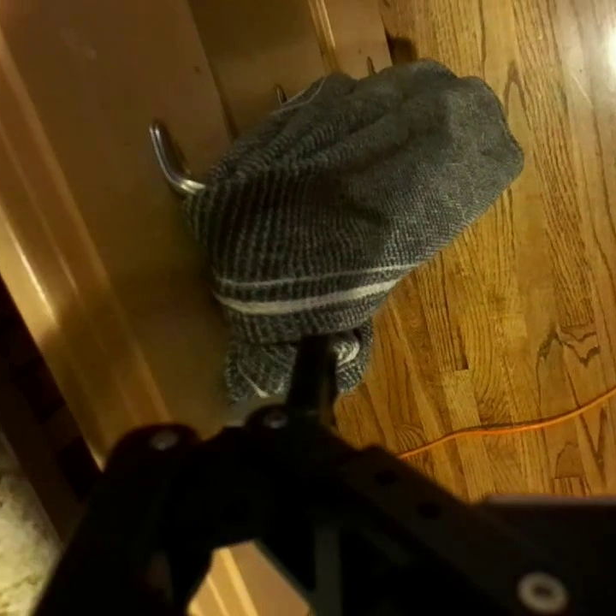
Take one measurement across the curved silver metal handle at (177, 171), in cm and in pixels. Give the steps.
True size: about 2.7 cm
Edge pixels: (149, 129), (193, 194)
Size in the image = sqrt((193 - 149)^2 + (194 - 129)^2) = 78 px
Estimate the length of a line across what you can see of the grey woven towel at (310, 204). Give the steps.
True size: about 9.5 cm
Edge pixels: (233, 145), (403, 276)
Size in the image = sqrt((403 - 233)^2 + (276 - 145)^2) = 215 px
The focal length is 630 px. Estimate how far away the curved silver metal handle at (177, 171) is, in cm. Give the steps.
Depth = focal length * true size / size in the image = 630 * 2.7 / 78 = 21.8 cm
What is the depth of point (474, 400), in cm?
119.8
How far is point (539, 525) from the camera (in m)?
0.090
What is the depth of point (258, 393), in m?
0.239
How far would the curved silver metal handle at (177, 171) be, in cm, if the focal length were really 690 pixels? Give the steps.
Depth = focal length * true size / size in the image = 690 * 2.7 / 78 = 23.9 cm
